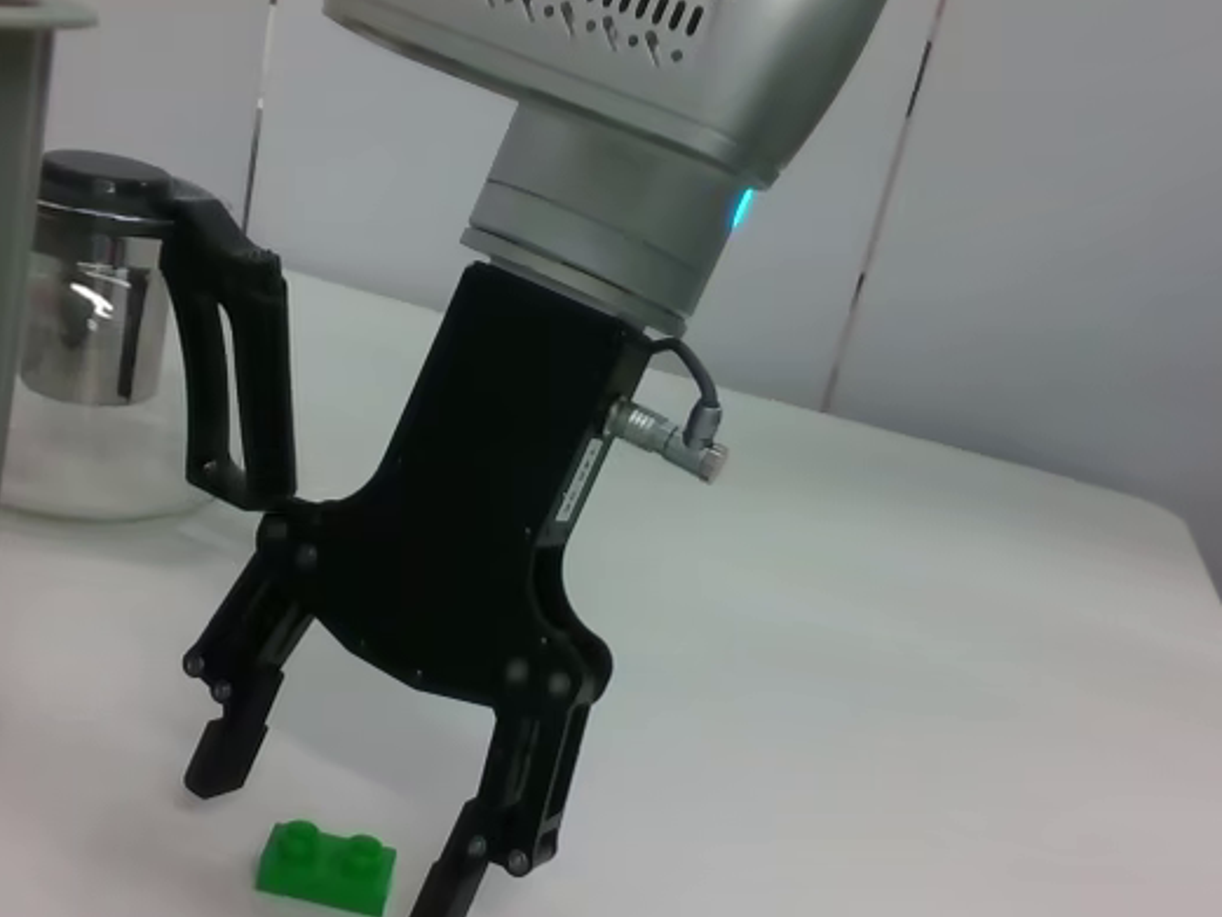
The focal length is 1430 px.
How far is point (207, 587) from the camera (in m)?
0.489
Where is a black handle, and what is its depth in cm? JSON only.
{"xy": [263, 371], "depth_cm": 48.6}
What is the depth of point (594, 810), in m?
0.404
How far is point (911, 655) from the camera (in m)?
0.546
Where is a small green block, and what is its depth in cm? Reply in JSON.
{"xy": [327, 864], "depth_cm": 34.5}
